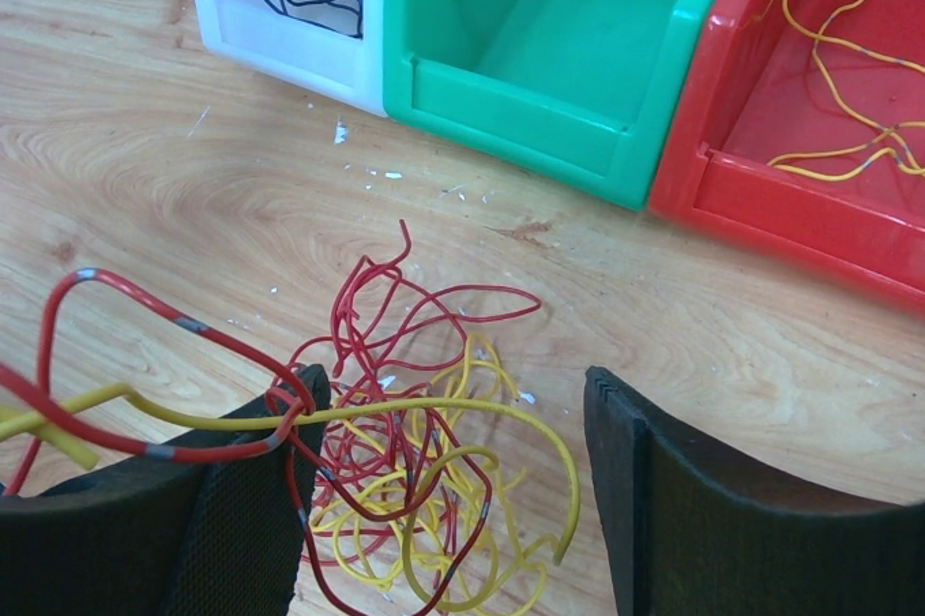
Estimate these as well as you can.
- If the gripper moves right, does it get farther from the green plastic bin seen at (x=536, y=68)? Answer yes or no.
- No.
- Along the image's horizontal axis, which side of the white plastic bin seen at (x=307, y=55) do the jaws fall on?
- Right.
